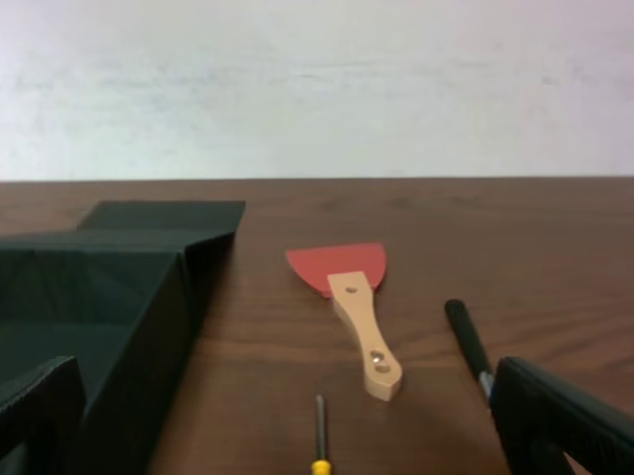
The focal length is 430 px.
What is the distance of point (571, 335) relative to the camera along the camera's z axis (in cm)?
34.7

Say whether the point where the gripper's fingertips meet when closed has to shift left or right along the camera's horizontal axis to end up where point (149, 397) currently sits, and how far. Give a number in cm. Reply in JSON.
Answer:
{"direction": "left", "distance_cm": 9.5}

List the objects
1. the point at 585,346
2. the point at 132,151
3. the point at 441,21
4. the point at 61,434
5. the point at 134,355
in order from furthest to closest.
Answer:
the point at 132,151
the point at 441,21
the point at 585,346
the point at 134,355
the point at 61,434

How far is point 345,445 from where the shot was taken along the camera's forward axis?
0.867 ft

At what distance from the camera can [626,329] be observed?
13.92 inches

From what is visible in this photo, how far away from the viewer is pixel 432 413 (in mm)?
285

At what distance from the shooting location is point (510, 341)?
0.341m

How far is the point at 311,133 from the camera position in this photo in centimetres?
56.9

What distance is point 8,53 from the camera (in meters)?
0.517

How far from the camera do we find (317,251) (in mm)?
433

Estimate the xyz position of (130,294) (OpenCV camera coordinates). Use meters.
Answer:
(-0.148, 0.045, 0.328)

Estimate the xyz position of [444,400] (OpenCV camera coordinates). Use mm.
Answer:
(85, 109, 293)

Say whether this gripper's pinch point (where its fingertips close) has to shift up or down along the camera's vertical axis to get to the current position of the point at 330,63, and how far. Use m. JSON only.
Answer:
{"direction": "up", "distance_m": 0.246}

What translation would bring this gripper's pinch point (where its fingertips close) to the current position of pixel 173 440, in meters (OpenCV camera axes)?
(-0.083, 0.094, 0.170)

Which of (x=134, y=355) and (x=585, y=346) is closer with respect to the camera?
(x=134, y=355)

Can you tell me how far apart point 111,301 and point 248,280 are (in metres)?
0.125

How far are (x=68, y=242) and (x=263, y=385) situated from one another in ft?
0.613

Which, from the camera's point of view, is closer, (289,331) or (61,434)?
(61,434)

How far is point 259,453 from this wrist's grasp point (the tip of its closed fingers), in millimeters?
193

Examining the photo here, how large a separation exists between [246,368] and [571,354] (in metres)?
0.240

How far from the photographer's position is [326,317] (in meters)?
0.364

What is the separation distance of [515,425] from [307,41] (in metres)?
0.503

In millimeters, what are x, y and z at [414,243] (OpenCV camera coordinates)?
(101, 6, 462)

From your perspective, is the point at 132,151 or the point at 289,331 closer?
the point at 289,331

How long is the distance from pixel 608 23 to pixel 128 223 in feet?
1.957

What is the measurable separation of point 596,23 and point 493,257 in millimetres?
305

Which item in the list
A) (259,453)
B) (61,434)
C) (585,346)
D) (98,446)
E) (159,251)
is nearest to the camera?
(61,434)
